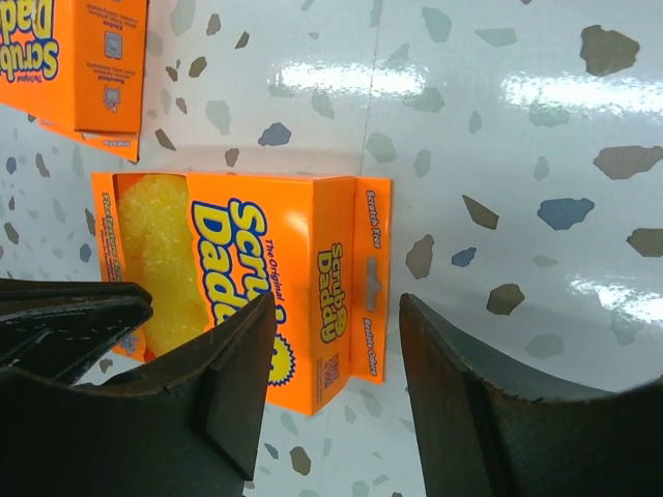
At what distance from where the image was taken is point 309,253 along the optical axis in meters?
0.160

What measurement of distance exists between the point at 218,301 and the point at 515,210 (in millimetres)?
134

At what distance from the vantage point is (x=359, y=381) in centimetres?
21.1

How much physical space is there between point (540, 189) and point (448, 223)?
1.49 inches

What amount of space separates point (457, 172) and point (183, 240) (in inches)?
4.94

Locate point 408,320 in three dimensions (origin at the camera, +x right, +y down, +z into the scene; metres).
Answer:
(0.022, 0.021, 0.128)

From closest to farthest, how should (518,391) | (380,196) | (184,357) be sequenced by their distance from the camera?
(518,391) < (184,357) < (380,196)

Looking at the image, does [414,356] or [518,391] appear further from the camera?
[414,356]

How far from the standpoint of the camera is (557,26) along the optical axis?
144mm

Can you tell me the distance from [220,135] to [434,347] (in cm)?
17.4

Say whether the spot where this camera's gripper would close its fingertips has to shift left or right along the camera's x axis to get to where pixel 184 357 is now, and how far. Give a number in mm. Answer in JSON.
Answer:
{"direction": "left", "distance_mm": 32}

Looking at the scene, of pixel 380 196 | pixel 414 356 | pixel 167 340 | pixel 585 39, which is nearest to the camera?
pixel 414 356

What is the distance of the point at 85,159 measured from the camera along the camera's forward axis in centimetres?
27.2

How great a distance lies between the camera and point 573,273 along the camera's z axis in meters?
0.158

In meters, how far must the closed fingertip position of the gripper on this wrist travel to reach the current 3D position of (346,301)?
0.044

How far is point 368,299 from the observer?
19.7cm

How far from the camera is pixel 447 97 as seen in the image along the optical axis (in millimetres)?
165

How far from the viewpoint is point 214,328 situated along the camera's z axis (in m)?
0.106

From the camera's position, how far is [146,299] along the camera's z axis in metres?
0.177

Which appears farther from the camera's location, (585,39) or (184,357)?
(585,39)

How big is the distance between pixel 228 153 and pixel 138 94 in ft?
0.230

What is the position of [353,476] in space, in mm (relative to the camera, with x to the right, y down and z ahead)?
(8, 124, 226)

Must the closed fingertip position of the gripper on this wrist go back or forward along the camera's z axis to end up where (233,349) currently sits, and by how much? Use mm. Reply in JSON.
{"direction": "back", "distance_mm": 56}

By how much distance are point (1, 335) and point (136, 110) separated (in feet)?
0.473

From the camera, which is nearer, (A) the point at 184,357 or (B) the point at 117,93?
(A) the point at 184,357

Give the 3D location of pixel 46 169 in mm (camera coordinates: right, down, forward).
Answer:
(-215, -63, 294)

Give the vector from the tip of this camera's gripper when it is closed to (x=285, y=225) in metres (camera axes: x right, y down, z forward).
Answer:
(-0.020, -0.030, 0.012)
